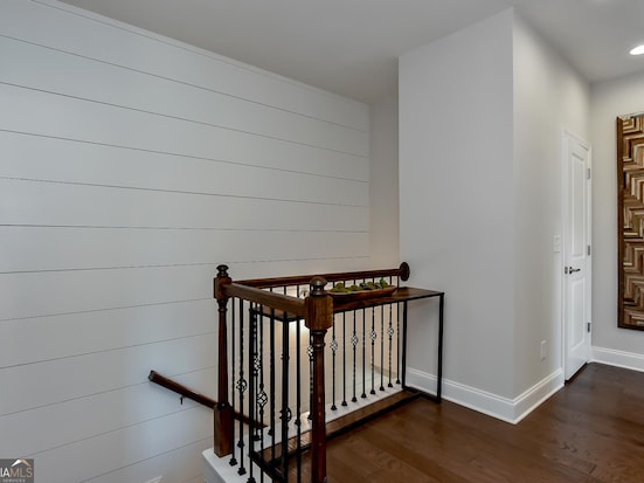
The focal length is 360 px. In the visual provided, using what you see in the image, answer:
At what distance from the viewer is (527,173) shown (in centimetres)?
242

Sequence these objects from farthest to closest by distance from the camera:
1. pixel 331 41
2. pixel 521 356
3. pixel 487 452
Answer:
pixel 331 41 → pixel 521 356 → pixel 487 452

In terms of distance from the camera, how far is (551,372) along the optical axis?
2715 millimetres

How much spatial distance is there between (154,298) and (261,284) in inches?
40.9

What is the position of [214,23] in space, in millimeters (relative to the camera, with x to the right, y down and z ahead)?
(-771, -1568, 2641)

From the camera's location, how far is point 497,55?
2372 millimetres

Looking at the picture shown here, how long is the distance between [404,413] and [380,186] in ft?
8.09

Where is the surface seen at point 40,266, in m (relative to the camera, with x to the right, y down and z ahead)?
(-1.77, 0.15, 2.35)

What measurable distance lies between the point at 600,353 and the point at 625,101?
2.40 m

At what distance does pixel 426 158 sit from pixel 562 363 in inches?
78.7

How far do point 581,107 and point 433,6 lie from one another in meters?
1.92

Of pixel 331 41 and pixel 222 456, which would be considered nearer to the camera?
pixel 222 456

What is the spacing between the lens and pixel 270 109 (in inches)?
134

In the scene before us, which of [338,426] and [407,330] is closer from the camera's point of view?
[338,426]

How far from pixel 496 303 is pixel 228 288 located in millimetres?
1724

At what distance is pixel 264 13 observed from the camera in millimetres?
2511

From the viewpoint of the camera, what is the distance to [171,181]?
286 centimetres

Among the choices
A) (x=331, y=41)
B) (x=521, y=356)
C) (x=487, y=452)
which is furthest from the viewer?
(x=331, y=41)

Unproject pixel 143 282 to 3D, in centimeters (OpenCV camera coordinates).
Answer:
(-131, 30, 271)

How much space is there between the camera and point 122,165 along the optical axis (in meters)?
2.65

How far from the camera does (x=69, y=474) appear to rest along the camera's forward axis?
2383mm

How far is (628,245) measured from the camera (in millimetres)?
3239

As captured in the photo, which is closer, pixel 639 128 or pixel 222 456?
pixel 222 456
